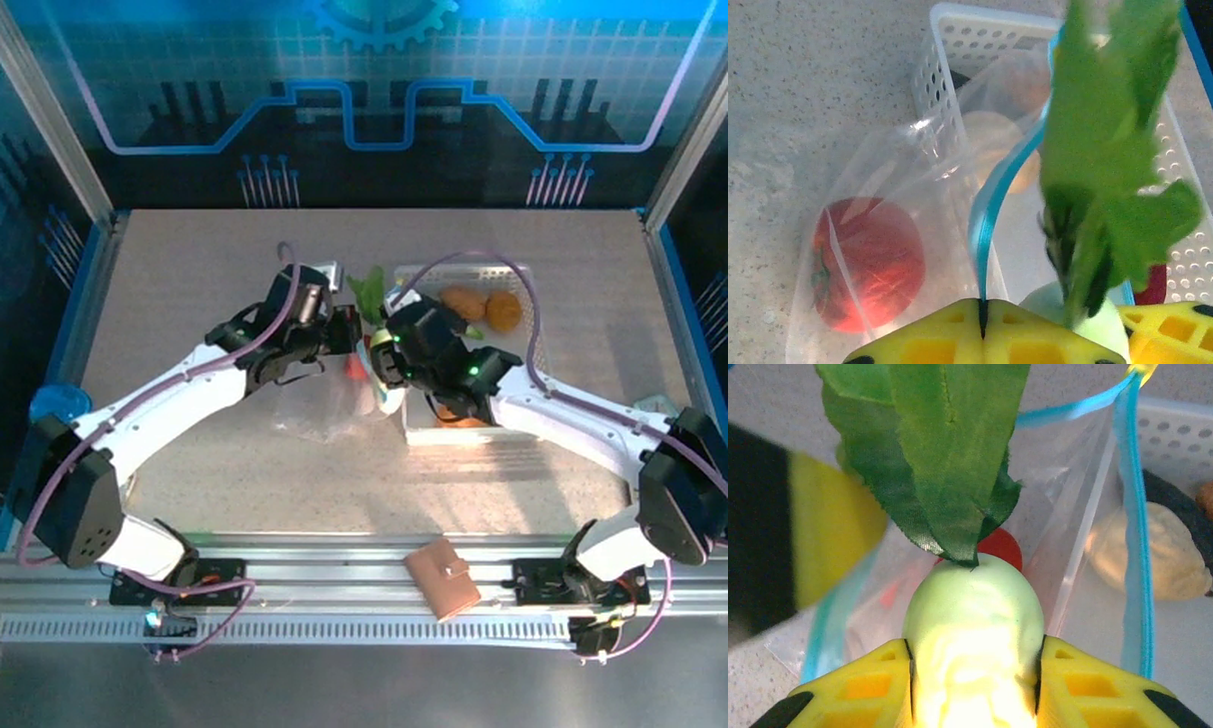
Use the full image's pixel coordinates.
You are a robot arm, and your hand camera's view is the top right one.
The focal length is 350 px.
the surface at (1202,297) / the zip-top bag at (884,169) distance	32.1 cm
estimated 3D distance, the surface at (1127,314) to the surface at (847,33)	30.4 cm
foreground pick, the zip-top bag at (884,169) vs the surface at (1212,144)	the zip-top bag at (884,169)
